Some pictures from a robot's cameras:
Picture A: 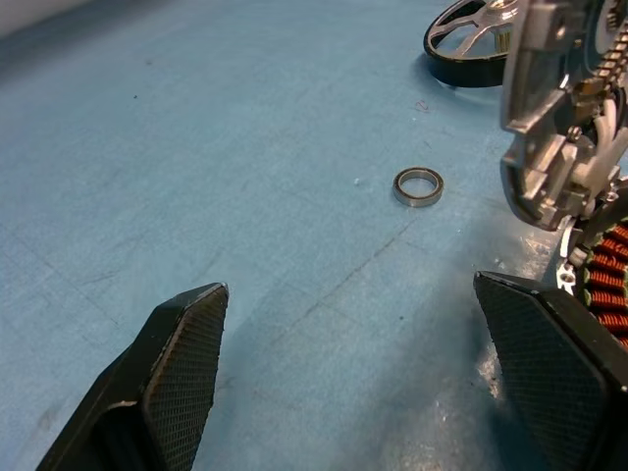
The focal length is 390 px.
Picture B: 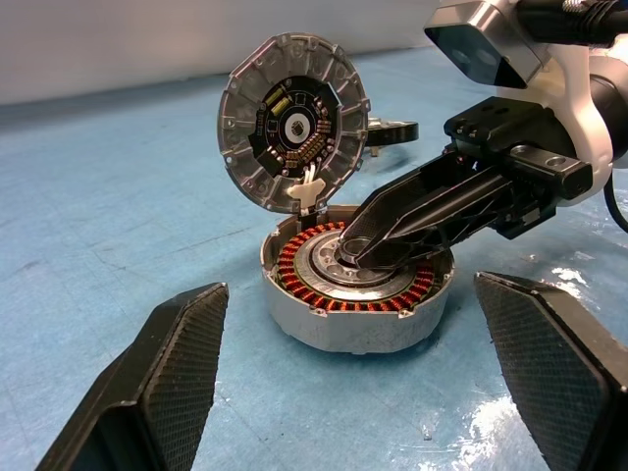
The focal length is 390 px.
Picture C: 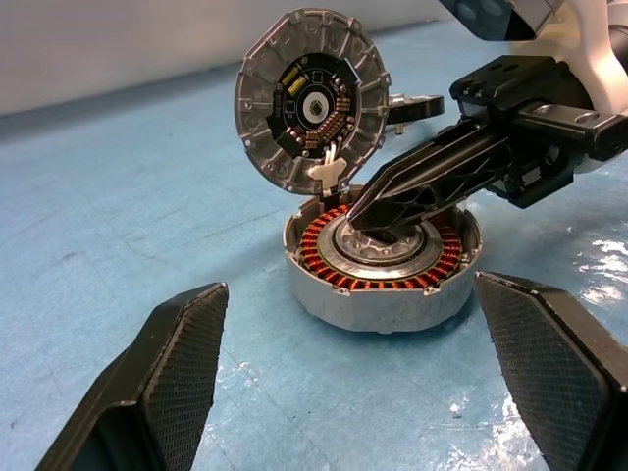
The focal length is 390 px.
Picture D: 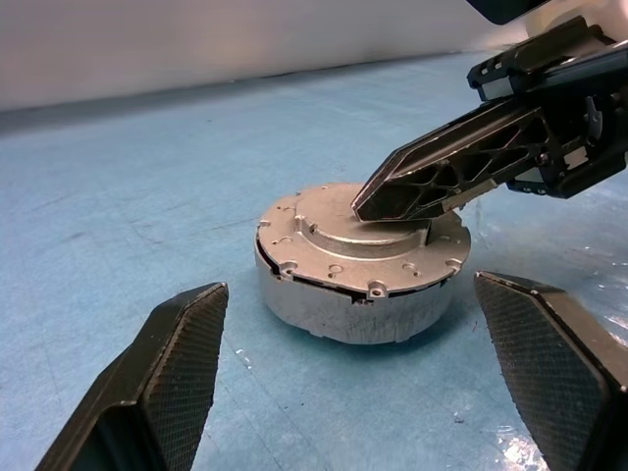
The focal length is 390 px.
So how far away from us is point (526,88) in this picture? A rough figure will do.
Its depth is about 14 centimetres.

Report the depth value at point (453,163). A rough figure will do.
The camera is 14 centimetres from point (453,163).

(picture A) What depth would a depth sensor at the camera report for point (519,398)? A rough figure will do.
Maybe 8 centimetres.

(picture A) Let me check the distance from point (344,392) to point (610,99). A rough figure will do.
approx 11 centimetres

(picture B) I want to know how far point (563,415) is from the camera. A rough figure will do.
About 7 centimetres.

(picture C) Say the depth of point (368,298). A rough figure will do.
It's 15 centimetres away.

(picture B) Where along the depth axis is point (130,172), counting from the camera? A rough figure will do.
Roughly 33 centimetres from the viewpoint.

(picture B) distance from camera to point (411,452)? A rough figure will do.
Point (411,452) sits about 15 centimetres away.

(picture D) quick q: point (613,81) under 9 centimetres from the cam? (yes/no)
no

